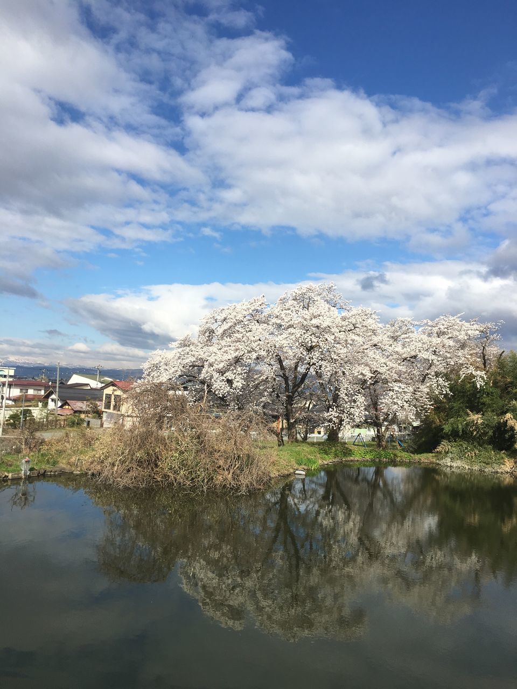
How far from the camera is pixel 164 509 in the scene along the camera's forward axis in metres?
15.9

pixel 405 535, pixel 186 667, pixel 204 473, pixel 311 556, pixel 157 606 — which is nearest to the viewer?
pixel 186 667

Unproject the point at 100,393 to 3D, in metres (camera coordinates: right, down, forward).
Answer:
(-22.09, 6.91, 64.00)

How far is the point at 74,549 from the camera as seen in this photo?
461 inches

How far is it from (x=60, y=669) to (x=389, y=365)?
26.4m

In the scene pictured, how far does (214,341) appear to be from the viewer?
31.0 metres

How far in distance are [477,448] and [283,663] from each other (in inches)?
1071

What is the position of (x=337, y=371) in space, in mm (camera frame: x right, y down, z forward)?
(5042, 1692, 28969)

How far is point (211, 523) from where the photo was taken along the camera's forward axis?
14.6 m

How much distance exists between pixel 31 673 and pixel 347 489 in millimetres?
16752

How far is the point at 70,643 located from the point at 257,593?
386 cm

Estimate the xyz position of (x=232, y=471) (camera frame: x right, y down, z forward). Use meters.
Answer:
(-1.06, 5.18, 18.58)

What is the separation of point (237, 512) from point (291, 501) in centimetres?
305

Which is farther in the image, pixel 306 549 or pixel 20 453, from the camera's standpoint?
pixel 20 453

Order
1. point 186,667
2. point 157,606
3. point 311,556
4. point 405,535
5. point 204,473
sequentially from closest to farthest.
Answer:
point 186,667, point 157,606, point 311,556, point 405,535, point 204,473

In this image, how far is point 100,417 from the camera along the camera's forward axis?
4506 centimetres

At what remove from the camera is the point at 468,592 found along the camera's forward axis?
10.6 metres

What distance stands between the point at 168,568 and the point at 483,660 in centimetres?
682

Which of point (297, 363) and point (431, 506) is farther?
point (297, 363)

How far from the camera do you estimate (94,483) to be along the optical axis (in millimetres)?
18875

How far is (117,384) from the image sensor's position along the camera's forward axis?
55.7 metres

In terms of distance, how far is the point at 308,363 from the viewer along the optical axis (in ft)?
91.9

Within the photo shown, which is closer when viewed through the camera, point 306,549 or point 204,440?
point 306,549
